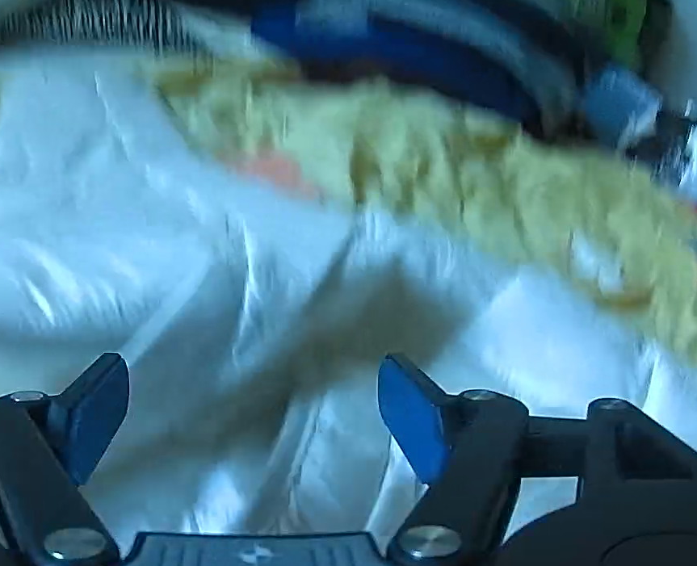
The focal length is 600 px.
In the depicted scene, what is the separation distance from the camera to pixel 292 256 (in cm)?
20.4

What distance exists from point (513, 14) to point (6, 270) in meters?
0.485

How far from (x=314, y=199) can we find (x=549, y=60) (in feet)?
0.988

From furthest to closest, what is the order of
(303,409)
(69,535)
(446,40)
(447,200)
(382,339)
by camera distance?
(446,40) → (447,200) → (382,339) → (303,409) → (69,535)

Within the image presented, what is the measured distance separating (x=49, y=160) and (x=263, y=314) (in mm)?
223

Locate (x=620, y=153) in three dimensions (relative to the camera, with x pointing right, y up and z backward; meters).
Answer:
(0.325, 0.142, -0.650)

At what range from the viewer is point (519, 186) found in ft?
1.469

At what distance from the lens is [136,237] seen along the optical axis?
190 mm

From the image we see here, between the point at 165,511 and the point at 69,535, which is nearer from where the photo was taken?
the point at 69,535

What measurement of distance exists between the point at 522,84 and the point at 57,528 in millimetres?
507

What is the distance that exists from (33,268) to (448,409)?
0.129 m

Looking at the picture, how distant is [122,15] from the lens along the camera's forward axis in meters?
0.576

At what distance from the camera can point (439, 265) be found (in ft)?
0.960

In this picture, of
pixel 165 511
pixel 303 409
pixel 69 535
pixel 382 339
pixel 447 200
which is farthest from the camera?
pixel 447 200

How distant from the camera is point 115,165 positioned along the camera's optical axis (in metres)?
0.340

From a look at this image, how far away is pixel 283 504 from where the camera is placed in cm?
20.4

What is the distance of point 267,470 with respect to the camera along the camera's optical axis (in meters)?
0.213

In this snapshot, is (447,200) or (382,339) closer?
(382,339)

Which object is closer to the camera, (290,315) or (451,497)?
(451,497)

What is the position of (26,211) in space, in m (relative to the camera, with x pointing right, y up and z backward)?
(-0.174, 0.037, -0.294)

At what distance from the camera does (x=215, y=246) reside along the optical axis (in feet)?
0.637

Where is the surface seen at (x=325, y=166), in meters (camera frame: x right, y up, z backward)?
(-0.014, 0.070, -0.361)

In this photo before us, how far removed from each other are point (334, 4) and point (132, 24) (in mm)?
225
